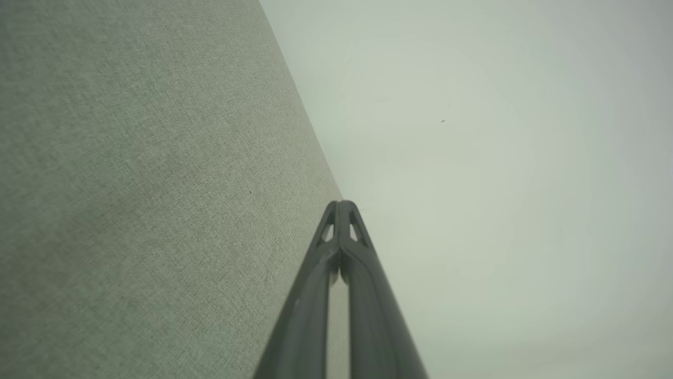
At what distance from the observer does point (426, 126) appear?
0.55 metres

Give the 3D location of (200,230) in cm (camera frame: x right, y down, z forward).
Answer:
(-8.6, 3.2, 16.2)

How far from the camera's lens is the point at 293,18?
482 mm

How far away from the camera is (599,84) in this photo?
0.44 m

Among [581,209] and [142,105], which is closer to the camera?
[142,105]

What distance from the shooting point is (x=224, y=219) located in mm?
180

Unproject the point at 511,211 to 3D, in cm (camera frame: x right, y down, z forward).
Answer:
(43.1, 7.6, 61.9)

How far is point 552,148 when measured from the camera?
0.52 m

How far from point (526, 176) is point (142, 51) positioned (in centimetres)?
69.0

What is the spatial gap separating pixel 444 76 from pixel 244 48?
39.4cm

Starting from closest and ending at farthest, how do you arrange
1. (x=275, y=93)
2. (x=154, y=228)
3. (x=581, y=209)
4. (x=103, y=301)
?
(x=103, y=301), (x=154, y=228), (x=275, y=93), (x=581, y=209)

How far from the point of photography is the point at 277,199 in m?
0.24

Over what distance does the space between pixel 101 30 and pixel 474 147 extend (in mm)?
605

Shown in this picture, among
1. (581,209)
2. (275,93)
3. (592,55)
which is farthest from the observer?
(581,209)

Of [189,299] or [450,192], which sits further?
[450,192]

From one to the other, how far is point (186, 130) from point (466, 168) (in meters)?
0.58

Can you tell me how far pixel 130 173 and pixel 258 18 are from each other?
26.0 cm

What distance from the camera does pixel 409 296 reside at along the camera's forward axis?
33.12 inches

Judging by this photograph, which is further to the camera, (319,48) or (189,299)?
(319,48)

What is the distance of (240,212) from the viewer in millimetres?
194

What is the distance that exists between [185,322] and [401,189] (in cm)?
55.9

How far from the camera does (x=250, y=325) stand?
18.5 centimetres

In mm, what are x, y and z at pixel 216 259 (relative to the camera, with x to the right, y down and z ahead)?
(-78, 52, 169)
